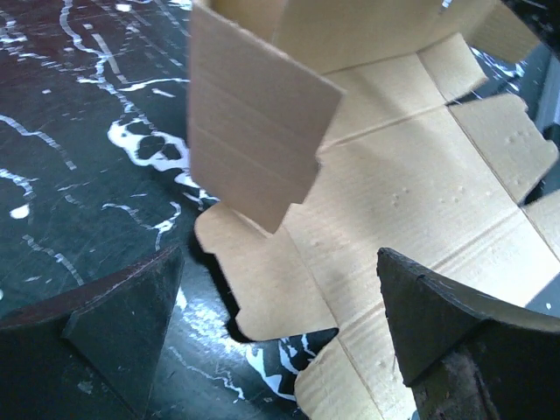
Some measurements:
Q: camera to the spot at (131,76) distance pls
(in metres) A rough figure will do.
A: About 0.18 metres.
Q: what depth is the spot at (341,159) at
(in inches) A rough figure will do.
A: About 8 inches.
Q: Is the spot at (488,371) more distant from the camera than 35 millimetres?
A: Yep.
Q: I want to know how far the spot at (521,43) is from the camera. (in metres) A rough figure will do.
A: About 0.27 metres.
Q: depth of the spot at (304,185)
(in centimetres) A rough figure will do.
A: About 12 centimetres.
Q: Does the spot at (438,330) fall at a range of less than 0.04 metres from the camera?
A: Nope.
